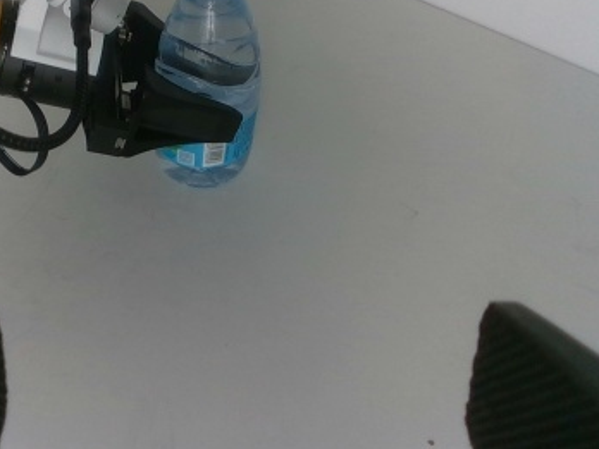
How far forward is the bottle, measured from the fingertips along where the gripper points? 327 millimetres
gripper axis vs the bottle: inside 49 millimetres? Return a boolean. true
